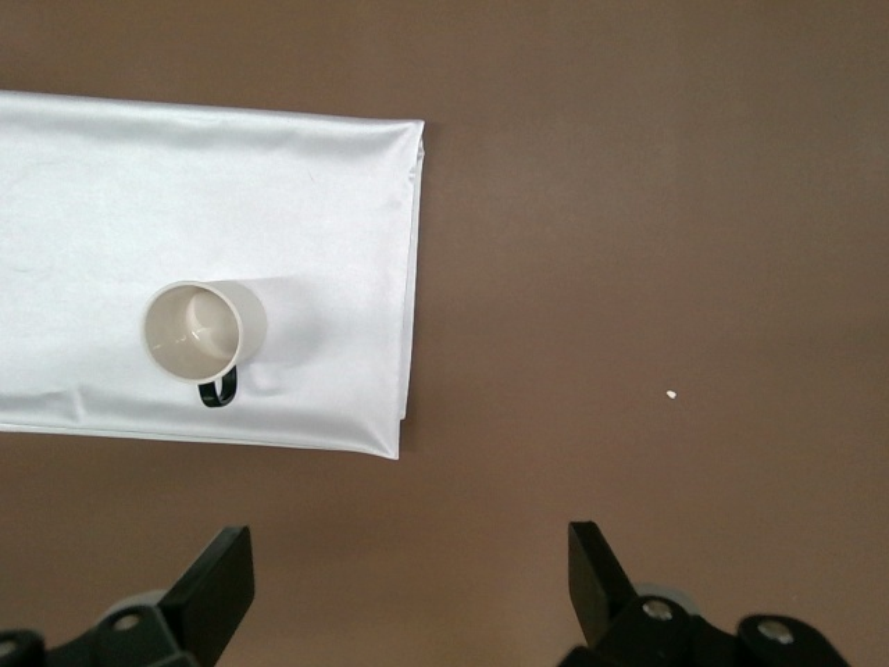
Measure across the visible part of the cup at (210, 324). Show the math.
True size ≈ 11.1 cm
Opposite edges: (170, 374), (243, 285)
Apparent size = √((243 - 170)² + (374 - 285)²) = 115 px
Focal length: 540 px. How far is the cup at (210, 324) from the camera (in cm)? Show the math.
Distance from the camera = focal length × true size / apparent size = 540 × 11.1 / 115 = 52.1 cm
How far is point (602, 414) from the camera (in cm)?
58.9
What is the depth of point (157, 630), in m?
0.101
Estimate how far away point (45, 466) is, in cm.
59.3
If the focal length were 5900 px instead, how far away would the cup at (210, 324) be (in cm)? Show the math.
Distance from the camera = focal length × true size / apparent size = 5900 × 11.1 / 115 = 569.5 cm
